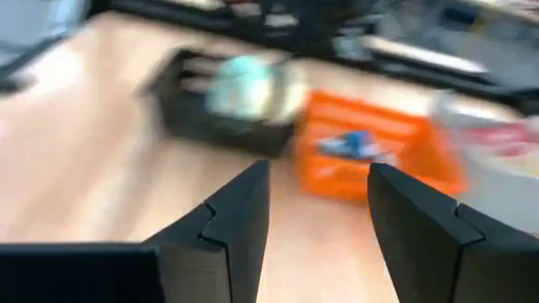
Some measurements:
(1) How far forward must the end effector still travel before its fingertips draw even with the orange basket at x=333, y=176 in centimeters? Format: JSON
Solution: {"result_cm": 16.7}
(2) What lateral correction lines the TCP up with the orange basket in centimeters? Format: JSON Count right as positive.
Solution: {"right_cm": 3.2}
